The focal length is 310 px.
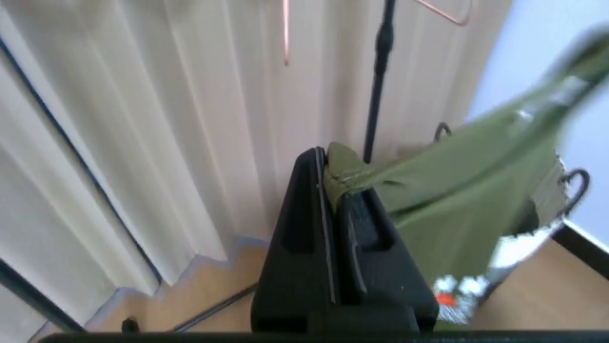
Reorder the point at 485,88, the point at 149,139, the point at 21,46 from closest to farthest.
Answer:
the point at 21,46
the point at 149,139
the point at 485,88

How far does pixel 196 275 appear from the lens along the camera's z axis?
1.10m

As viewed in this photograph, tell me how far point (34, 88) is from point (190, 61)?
0.30 metres

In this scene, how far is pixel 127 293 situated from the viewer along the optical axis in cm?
105.2

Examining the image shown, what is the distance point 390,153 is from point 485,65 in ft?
1.64

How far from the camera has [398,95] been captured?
43.25 inches

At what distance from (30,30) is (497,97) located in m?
1.43

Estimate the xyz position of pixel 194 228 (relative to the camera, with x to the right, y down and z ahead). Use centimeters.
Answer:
(-35.4, 18.6, 100.4)

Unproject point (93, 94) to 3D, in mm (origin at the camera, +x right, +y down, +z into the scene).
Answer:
(-445, -163, 646)

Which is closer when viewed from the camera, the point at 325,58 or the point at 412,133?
the point at 325,58

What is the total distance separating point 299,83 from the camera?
0.87 metres

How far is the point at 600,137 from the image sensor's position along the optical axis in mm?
1023

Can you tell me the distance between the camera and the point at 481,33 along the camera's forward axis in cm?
109.0

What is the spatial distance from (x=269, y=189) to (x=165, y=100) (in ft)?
1.57

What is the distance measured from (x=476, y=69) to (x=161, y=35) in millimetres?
1139

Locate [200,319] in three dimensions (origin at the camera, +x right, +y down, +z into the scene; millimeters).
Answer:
(-332, 481, 988)

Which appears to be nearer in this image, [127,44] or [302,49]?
[127,44]

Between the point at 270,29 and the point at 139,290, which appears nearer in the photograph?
the point at 270,29

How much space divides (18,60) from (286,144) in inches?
26.01

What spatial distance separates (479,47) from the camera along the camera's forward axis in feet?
3.72

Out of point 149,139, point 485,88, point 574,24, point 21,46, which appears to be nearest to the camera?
point 21,46

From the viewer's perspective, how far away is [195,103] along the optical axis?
0.80m

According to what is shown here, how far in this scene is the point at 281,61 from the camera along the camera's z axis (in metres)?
0.82
